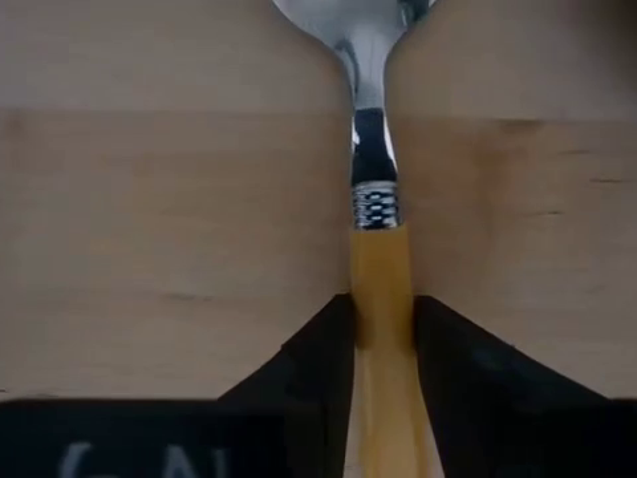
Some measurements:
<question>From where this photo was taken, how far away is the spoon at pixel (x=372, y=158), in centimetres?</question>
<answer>Estimated at 9.1 centimetres.</answer>
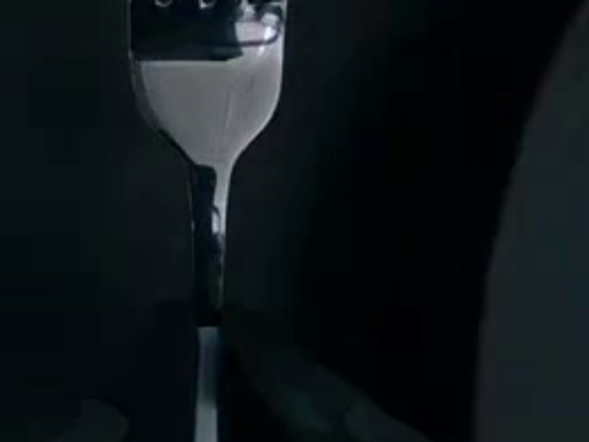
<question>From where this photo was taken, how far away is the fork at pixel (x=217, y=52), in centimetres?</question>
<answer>Estimated at 9.7 centimetres.</answer>
